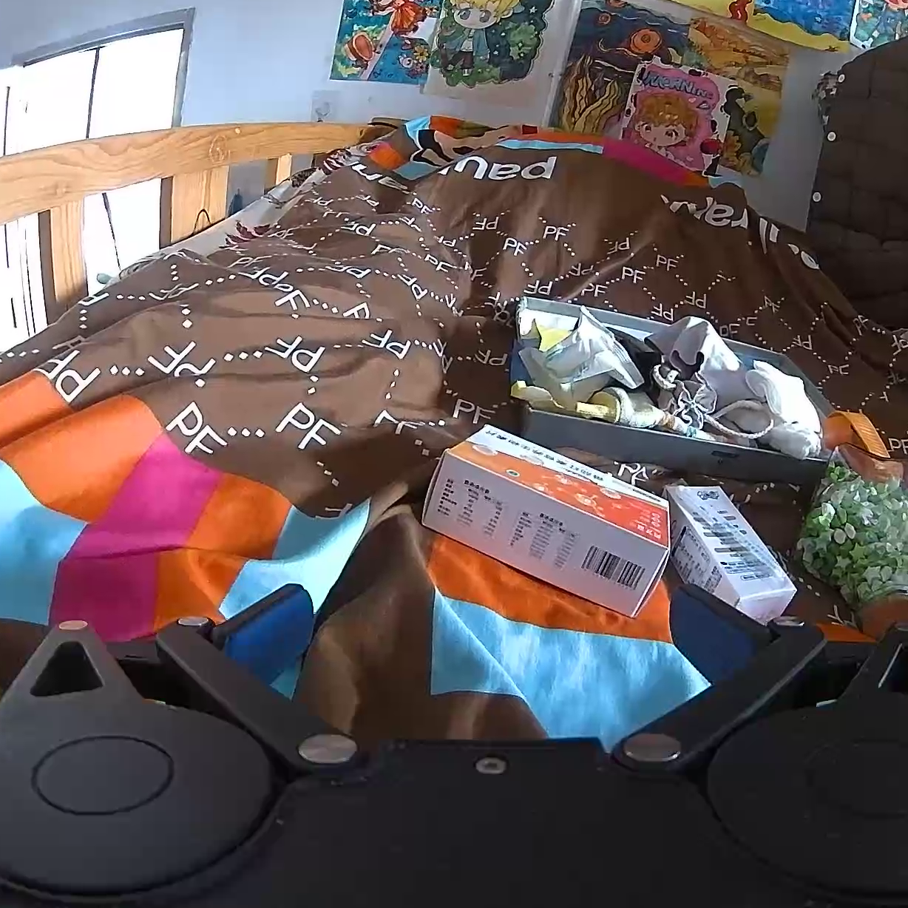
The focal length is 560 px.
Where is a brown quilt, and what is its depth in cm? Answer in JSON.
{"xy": [337, 331], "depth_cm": 37.4}
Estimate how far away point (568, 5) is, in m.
0.959
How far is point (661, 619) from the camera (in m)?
0.287
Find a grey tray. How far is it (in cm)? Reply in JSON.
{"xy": [633, 447], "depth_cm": 41.9}
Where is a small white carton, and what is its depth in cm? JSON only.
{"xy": [730, 547], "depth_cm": 33.8}
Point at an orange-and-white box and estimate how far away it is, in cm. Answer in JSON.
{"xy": [553, 520], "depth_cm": 28.0}
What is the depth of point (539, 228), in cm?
72.4
